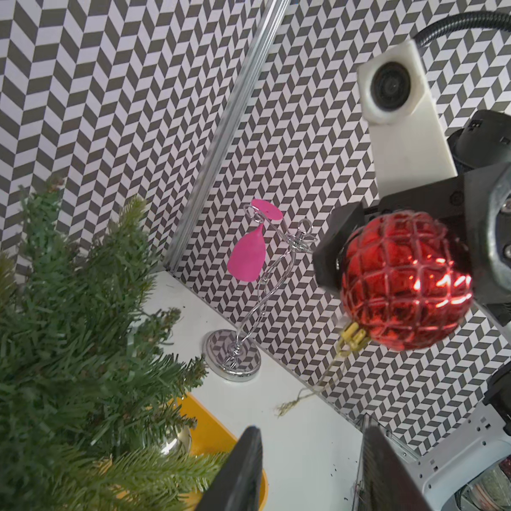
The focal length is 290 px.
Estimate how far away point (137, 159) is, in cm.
58.8
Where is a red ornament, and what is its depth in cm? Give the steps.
Location: (406, 283)
Edges: (345, 310), (450, 258)
Span in the image = √((450 − 345)² + (310 − 258)²) = 117 px
Real span ≈ 4.6 cm
Distance from the camera = focal length × real span / span in the image = 290 × 4.6 / 117 = 11.4 cm
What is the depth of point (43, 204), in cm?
14.6
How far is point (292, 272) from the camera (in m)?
0.76
